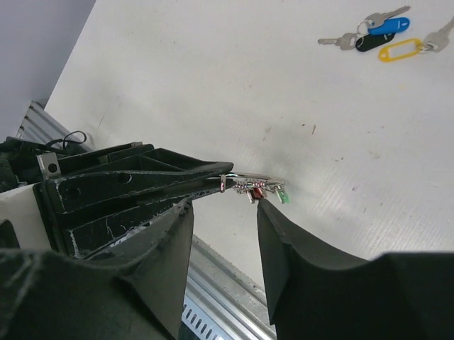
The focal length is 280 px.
Q: Quick one: lateral offset from the jaws to the dark-headed key?
A) left 19 cm
B) right 19 cm
A: B
Q: How far away is the yellow tag from the hand's fingertips?
A) 35 cm
B) 61 cm
A: A
Q: What is the depth gap between the gripper fingertips and the dark-headed key, along the approach direction only?
A) 29 cm
B) 50 cm
A: A
